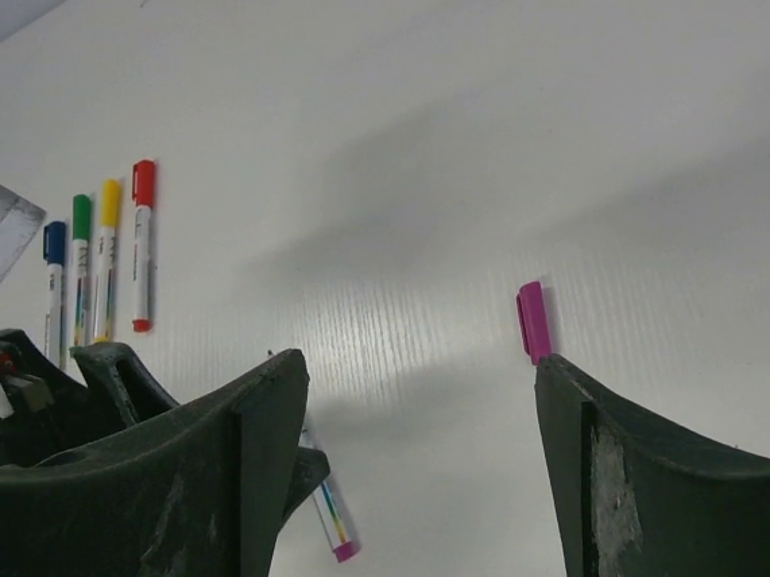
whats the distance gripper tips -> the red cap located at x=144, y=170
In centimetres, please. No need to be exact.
I'd put it at 38cm.

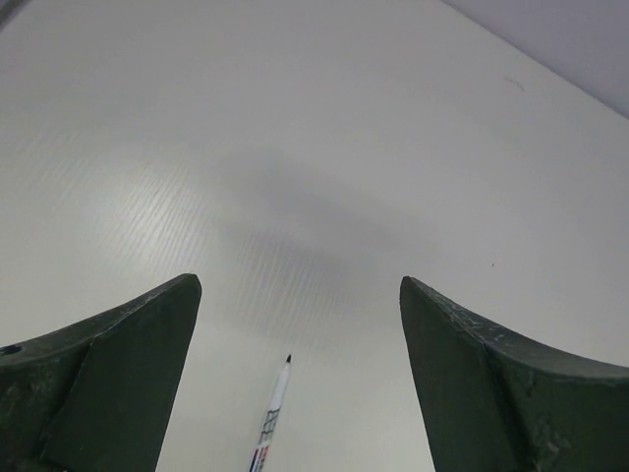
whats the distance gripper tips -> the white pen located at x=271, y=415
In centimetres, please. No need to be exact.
I'd put it at 19cm.

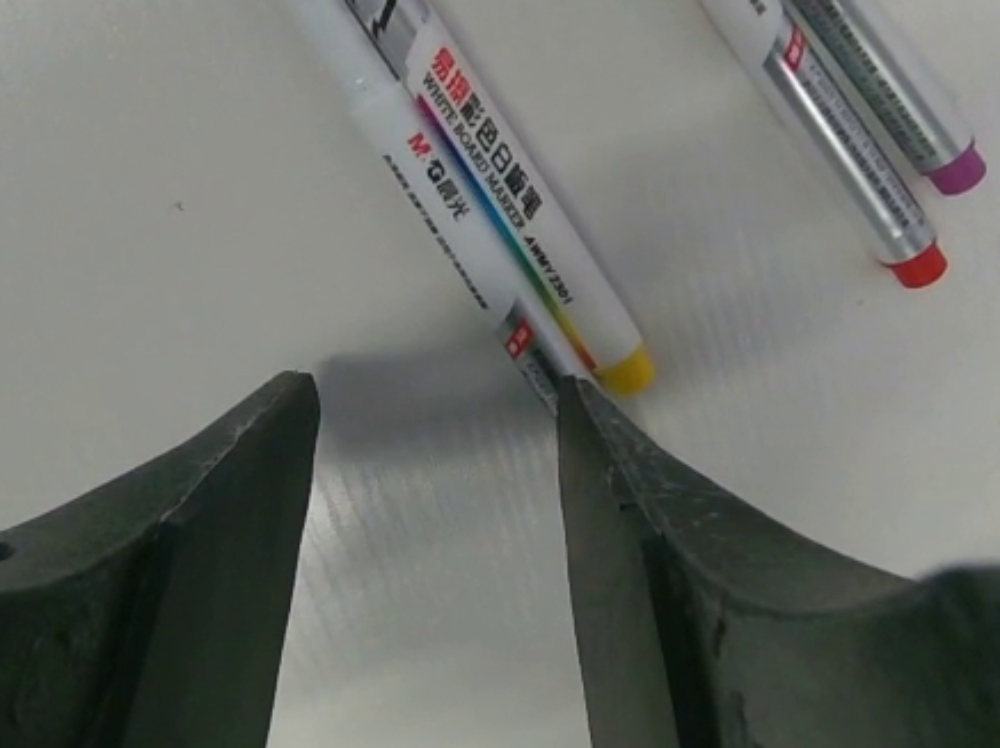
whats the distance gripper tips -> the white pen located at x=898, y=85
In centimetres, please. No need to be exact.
I'd put it at 9cm.

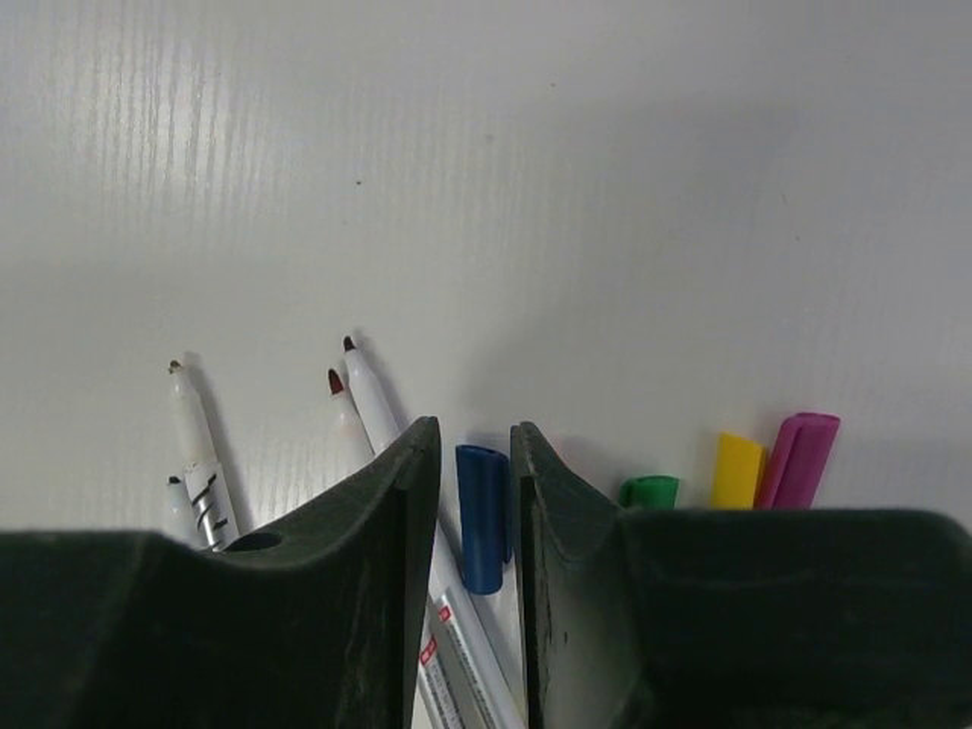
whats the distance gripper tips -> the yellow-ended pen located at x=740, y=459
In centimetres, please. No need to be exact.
I'd put it at 7cm.

